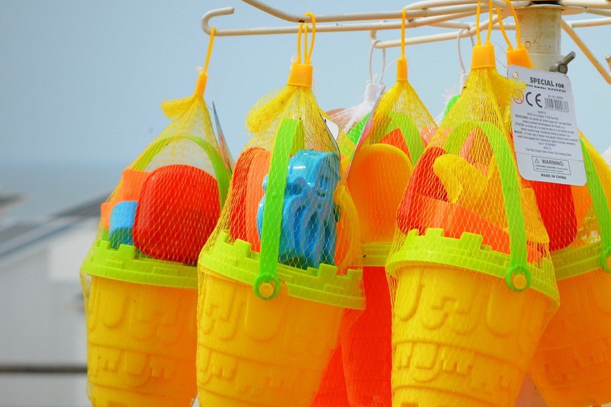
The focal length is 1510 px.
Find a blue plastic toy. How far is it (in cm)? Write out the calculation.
Pixel: (308, 210)
Edge pixels: (301, 266), (314, 150)
Size in the image = √((314 − 301)² + (266 − 150)²) = 117 px
True size ≈ 10.1 cm
Distance from the camera = focal length × true size / size in the image = 1510 × 10.1 / 117 = 130.4 cm
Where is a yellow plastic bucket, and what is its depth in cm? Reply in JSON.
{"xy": [466, 316], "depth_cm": 124.7}
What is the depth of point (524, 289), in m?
1.26
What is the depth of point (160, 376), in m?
1.43
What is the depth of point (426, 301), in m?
1.25
